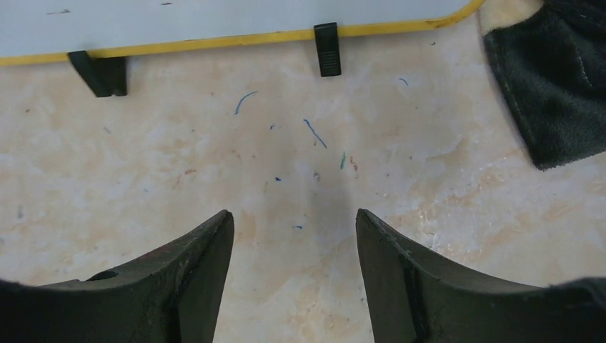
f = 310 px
Q1. Looking at this frame, how far are the fingertips from the whiteboard located at (47, 26)? Answer in cm. Tell me briefly.
A1. Estimated at 19.4cm.

